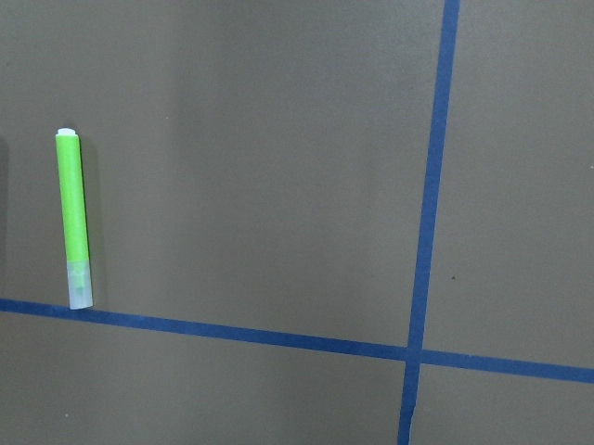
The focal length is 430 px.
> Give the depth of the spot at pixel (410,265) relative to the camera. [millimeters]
Roughly 299 mm.
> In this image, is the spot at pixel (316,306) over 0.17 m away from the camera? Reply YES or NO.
YES.
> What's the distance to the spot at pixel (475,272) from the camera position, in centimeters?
Roughly 29.4 cm.
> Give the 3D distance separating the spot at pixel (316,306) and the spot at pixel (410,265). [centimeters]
Roughly 7.3 cm.
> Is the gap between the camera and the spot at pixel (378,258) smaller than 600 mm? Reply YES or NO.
YES.
